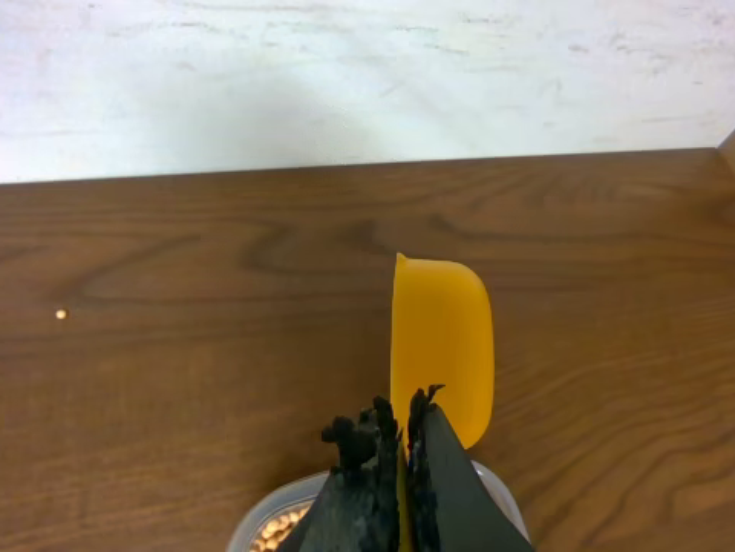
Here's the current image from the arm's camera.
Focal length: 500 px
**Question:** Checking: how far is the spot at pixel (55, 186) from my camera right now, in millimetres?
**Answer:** 418

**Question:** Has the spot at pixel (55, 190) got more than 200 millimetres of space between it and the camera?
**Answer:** yes

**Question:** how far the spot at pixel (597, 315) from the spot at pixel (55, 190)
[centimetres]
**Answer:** 47.5

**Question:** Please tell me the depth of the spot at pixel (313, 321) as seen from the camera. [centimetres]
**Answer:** 39.3

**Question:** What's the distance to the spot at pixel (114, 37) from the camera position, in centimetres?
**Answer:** 32.6

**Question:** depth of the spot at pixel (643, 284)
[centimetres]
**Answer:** 46.3

